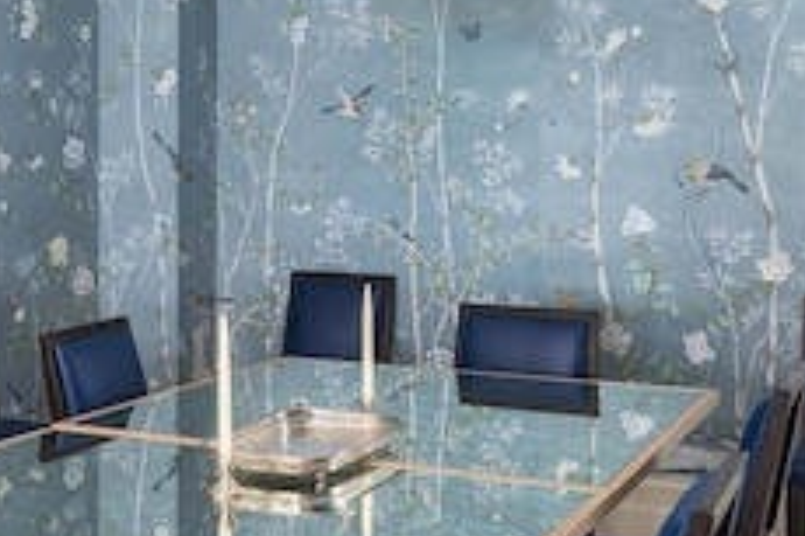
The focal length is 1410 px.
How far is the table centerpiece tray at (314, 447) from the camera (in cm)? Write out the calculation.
Endpoints: (231, 438), (393, 448)
True size ≈ 31.6 cm
Size in the image = sqrt((393 - 231)^2 + (448 - 438)^2) = 162 px
Depth = focal length * true size / size in the image = 1410 * 31.6 / 162 = 275.0 cm
